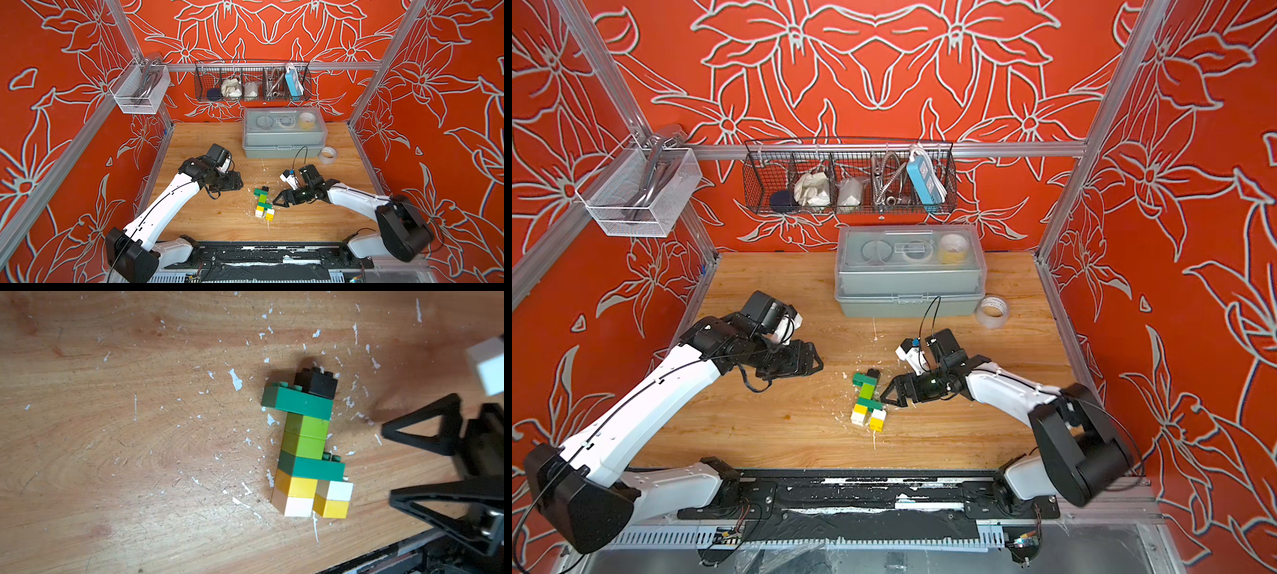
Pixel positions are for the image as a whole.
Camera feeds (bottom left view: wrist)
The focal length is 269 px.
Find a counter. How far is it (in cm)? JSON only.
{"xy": [73, 413], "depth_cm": 21.4}
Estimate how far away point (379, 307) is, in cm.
31.1
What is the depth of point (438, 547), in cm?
42.0
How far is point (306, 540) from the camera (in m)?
0.322
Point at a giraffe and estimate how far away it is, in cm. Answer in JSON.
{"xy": [306, 446], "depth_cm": 26.9}
